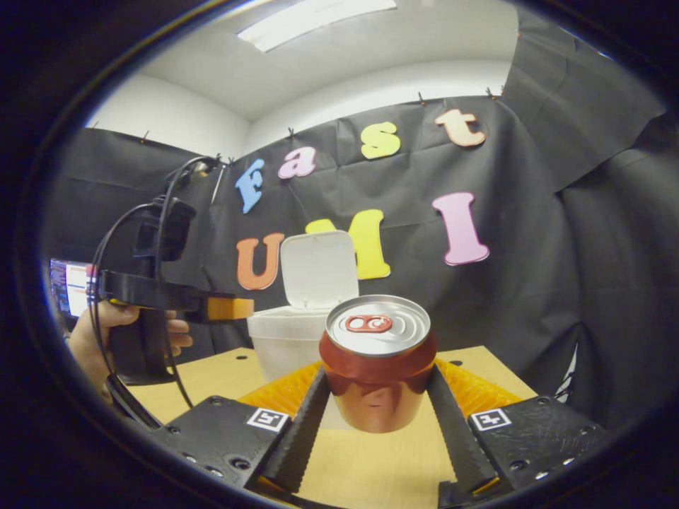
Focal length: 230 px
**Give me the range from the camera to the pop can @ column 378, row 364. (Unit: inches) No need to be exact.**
3

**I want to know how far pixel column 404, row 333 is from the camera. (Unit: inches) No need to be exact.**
4

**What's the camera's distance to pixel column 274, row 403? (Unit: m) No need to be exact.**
0.08

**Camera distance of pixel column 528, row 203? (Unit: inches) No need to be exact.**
24

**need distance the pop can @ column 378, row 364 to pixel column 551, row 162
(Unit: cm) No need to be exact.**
100

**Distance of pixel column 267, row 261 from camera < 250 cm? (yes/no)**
Yes.

